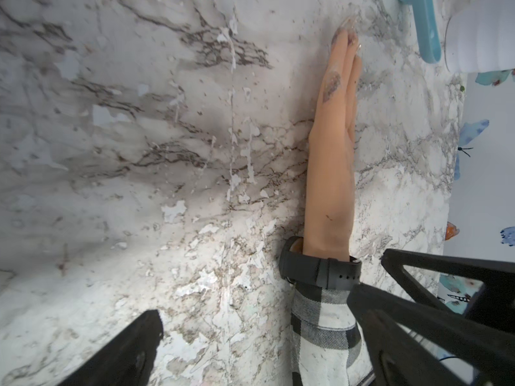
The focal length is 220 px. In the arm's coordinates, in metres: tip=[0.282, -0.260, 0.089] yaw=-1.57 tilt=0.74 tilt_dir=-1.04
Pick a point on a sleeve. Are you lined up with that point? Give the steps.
Sleeve: at (326, 336)
Where the gripper would land, going straight down: (195, 262)
Error right in the picture ≈ 0.079 m
Error up in the picture ≈ -0.059 m
Picture right, in the arm's axes = (cos(yaw), sin(yaw)) = (cos(-1.57), sin(-1.57)) = (0.001, -1.000)
Picture up, in the arm's axes = (-sin(yaw), cos(yaw)) = (1.000, 0.001)
Move = error right × picture right + error up × picture up = 0.079 × (0.001, -1.000) + (-0.059) × (1.000, 0.001) = (-0.059, -0.079) m
New position = tip + move = (0.282, -0.260) + (-0.059, -0.079) = (0.223, -0.339) m
Distance to move = √((-0.059)² + (-0.079)²) = 0.099 m
Lined up (within 0.02 m)? 0.099 ≥ 0.02, so no
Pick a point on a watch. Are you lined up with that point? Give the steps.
Watch: at (330, 274)
Where the gripper would land, going straight down: (195, 262)
Error right in the picture ≈ 0.083 m
Error up in the picture ≈ -0.013 m
Picture right, in the arm's axes = (cos(yaw), sin(yaw)) = (cos(-1.57), sin(-1.57)) = (0.001, -1.000)
Picture up, in the arm's axes = (-sin(yaw), cos(yaw)) = (1.000, 0.001)
Move = error right × picture right + error up × picture up = 0.083 × (0.001, -1.000) + (-0.013) × (1.000, 0.001) = (-0.013, -0.083) m
New position = tip + move = (0.282, -0.260) + (-0.013, -0.083) = (0.269, -0.343) m
Distance to move = √((-0.013)² + (-0.083)²) = 0.084 m
Lined up (within 0.02 m)? 0.084 ≥ 0.02, so no
